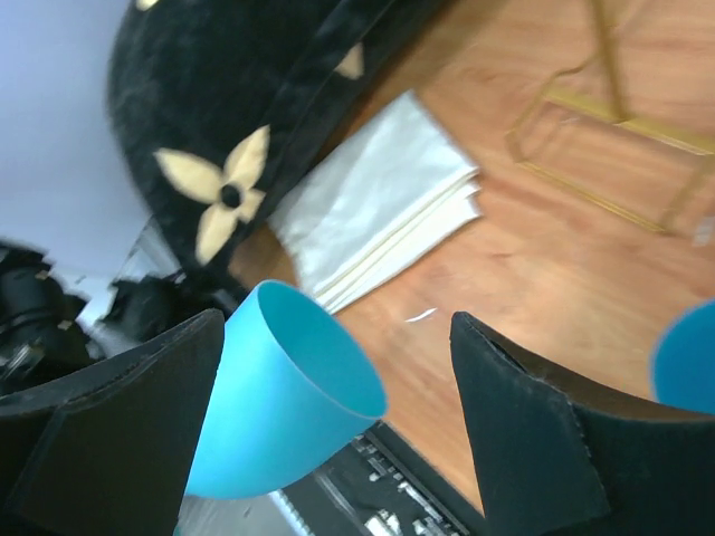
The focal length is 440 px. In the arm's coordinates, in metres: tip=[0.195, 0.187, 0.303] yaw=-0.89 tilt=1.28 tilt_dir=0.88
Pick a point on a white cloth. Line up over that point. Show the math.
White cloth: pixel (393, 190)
Going straight down, the gripper lands at: (531, 385)
Error right in the picture: about -0.119 m
Error up in the picture: about 0.222 m
Picture right, in the arm's axes = (cos(yaw), sin(yaw)) = (cos(-0.89), sin(-0.89)) = (0.629, -0.777)
Picture up, in the arm's axes = (-sin(yaw), cos(yaw)) = (0.777, 0.629)
Move = error right * picture right + error up * picture up = -0.119 * (0.629, -0.777) + 0.222 * (0.777, 0.629) = (0.098, 0.232) m
Goal = tip + move = (0.195, 0.187) + (0.098, 0.232) = (0.293, 0.419) m
Distance to move = sqrt(0.098^2 + 0.232^2) = 0.252 m
Lined up before moving (within 0.02 m)? 0.252 >= 0.02, so no
